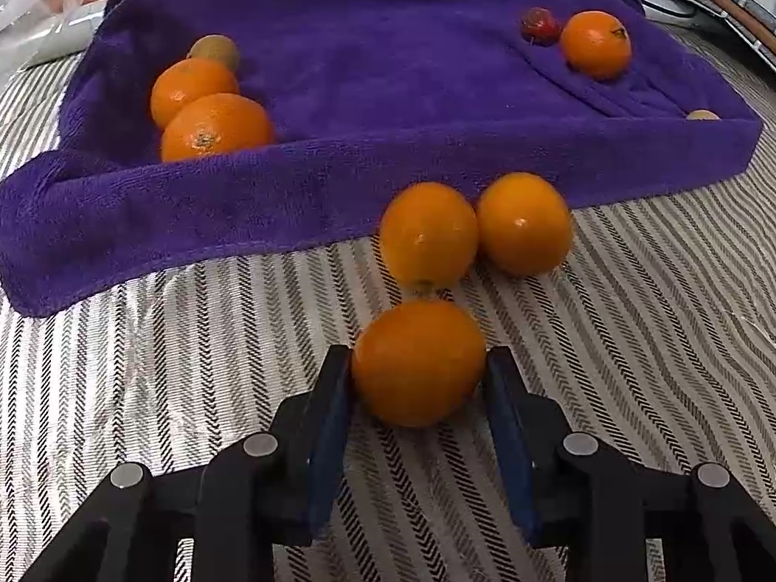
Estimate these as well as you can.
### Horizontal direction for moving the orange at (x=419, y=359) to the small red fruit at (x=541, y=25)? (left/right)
Right

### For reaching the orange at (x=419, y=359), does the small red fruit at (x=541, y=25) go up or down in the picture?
Down

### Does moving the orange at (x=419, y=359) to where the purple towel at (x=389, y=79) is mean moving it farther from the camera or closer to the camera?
Farther

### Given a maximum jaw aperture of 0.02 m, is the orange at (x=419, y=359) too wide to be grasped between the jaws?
Yes

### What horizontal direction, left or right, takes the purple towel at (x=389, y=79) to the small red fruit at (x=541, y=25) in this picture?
Right

